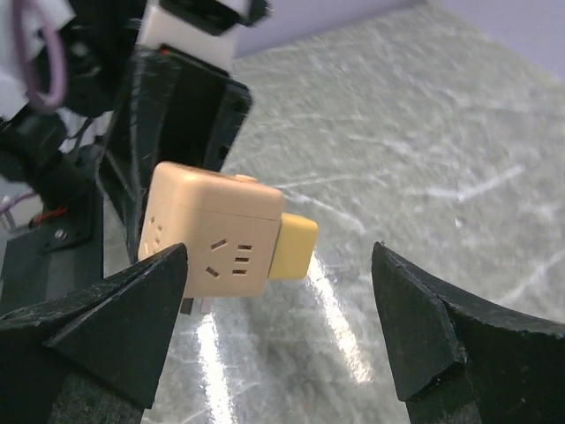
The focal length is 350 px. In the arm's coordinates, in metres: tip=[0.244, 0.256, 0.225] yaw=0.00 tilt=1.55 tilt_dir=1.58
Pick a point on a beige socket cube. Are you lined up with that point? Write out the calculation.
Beige socket cube: pixel (224, 215)
Going straight down, the gripper lands at: (317, 376)
Gap right in the picture ≈ -0.024 m
Gap up in the picture ≈ 0.018 m
Picture right, in the arm's axes = (cos(yaw), sin(yaw)) = (cos(0.00), sin(0.00)) = (1.000, 0.000)
Picture up, in the arm's axes = (-sin(yaw), cos(yaw)) = (0.000, 1.000)
Move = gap right × picture right + gap up × picture up = -0.024 × (1.000, 0.000) + 0.018 × (0.000, 1.000) = (-0.024, 0.018) m
Target = tip + move = (0.244, 0.256) + (-0.024, 0.018) = (0.220, 0.274) m
Distance to move = √((-0.024)² + 0.018²) = 0.030 m
Lined up (within 0.02 m)? 0.030 ≥ 0.02, so no
